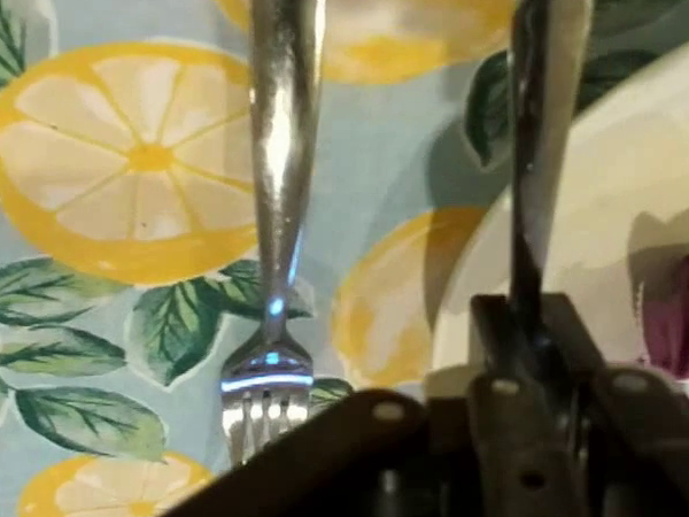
1. Can you tell how far the fork at pixel x=288, y=114 is from the camera? Round it.
0.20 metres
2. Depth to pixel x=121, y=155, please. Round it.
0.21 metres
3. Distance from pixel x=245, y=295 to pixel x=391, y=285? Round it.
0.04 metres
4. Judging from the image, how far is the fork at pixel x=288, y=114 from pixel x=404, y=437? Round it.
0.11 metres
5. What's the distance to pixel x=39, y=454 from the camera position? Round it.
0.28 metres
6. Report the depth value at pixel x=37, y=514. Round it.
0.31 metres
7. What's the camera's distance to pixel x=428, y=194? Round it.
0.23 metres
8. Compute the norm of the vector from pixel x=39, y=454 to pixel x=121, y=155. Round it.
0.13 metres
